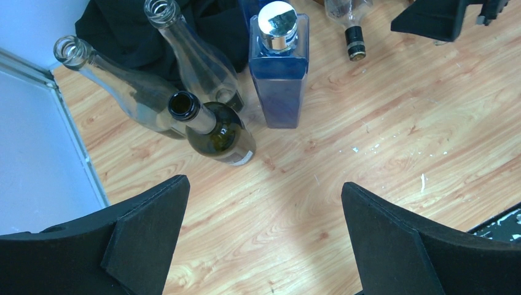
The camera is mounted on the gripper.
### aligned with the blue bottle at 279,37 within 2.9 centimetres?
yes

### how far do the fingers have to go forward to get to the blue bottle at 279,37
Measure in cm. Round it.
14

### What direction, left or right, puts the gripper in line with the dark bottle at 219,137?
left

### Distance from the jaw tips to the dark bottle at 219,137 along the approach axis? Measure in cm. Round it.
14

